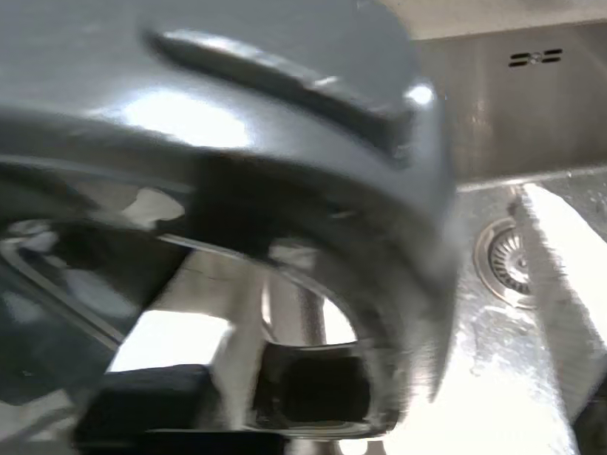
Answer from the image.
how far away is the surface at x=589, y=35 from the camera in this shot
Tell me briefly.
It's 38.6 cm away.
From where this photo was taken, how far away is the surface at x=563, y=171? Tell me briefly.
Its depth is about 55.0 cm.
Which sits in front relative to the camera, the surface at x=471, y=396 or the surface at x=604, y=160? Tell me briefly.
The surface at x=471, y=396 is closest.
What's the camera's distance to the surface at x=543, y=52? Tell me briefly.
Looks like 39.9 cm.
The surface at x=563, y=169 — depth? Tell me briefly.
I'd estimate 54.9 cm.
